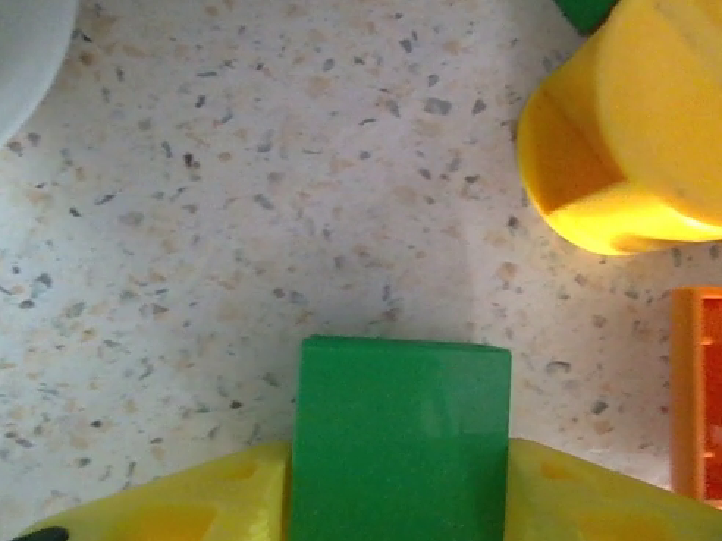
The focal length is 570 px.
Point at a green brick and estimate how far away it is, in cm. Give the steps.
Location: (402, 421)
Opposite edges: (292, 472), (506, 482)
Span in the image = sqrt((506 - 292)**2 + (482 - 472)**2) = 214 px
Real span ~ 3.1 cm
Distance from the camera = focal length * real span / span in the image = 570 * 3.1 / 214 = 8.3 cm
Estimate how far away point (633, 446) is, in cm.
10.3
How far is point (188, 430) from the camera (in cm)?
9.4
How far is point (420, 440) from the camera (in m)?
0.082
